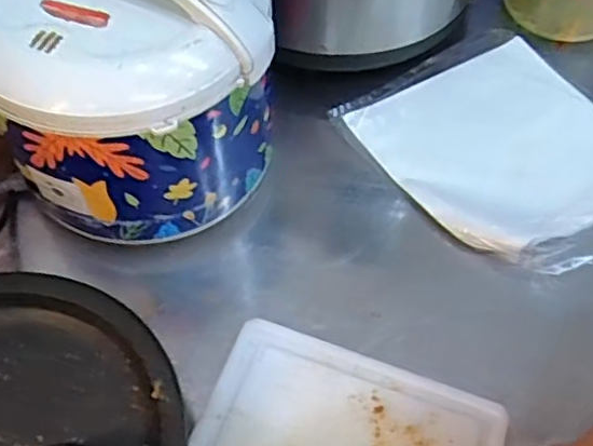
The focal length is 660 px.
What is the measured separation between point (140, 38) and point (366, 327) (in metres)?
0.322

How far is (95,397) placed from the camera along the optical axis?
54.2 cm

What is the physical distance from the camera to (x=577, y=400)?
0.563 m

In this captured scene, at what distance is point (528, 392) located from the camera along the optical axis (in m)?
0.580

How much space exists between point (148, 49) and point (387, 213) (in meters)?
0.298

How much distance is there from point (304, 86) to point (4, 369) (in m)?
0.416

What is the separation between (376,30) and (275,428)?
496 mm

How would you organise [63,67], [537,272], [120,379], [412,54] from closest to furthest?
[63,67], [120,379], [537,272], [412,54]

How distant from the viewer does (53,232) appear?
2.238 feet

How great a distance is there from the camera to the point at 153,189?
0.563 m

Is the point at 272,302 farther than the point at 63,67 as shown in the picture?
Yes

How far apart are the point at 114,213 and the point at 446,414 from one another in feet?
1.092

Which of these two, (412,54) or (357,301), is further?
(412,54)

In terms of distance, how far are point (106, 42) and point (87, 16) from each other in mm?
31

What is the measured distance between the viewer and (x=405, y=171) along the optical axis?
697 millimetres

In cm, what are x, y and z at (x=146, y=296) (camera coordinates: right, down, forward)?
(-14.3, 7.0, 64.8)

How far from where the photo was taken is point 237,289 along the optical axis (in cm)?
64.6

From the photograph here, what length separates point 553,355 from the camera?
595 millimetres

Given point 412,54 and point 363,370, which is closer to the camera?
point 363,370

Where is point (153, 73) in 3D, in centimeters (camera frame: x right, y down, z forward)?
(-10.4, -10.9, 49.0)

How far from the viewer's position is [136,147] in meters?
0.514

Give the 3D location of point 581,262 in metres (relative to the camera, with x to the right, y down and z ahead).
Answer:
(0.275, 0.038, 0.625)

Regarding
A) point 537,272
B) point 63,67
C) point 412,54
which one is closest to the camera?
point 63,67
